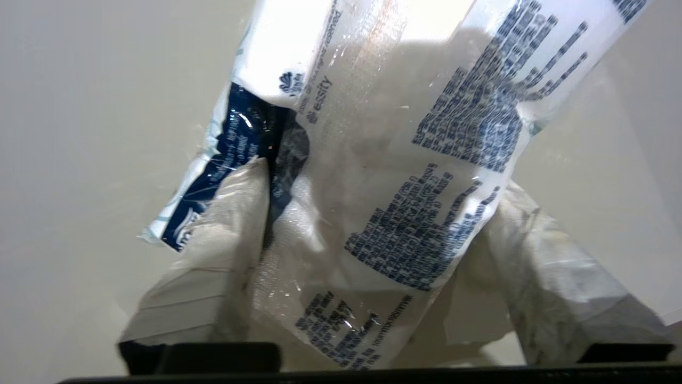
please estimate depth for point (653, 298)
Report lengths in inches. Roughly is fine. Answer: 11 inches.
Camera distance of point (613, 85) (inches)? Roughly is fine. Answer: 10 inches.
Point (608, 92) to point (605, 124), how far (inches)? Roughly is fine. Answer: 1 inch.
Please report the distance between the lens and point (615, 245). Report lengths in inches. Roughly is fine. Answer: 11 inches.
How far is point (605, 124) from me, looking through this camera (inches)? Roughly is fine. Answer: 10 inches.
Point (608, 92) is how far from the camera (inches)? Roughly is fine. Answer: 10 inches.
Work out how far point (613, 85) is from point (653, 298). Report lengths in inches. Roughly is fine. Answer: 7 inches.
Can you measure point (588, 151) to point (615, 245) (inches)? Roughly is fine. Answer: 3 inches.
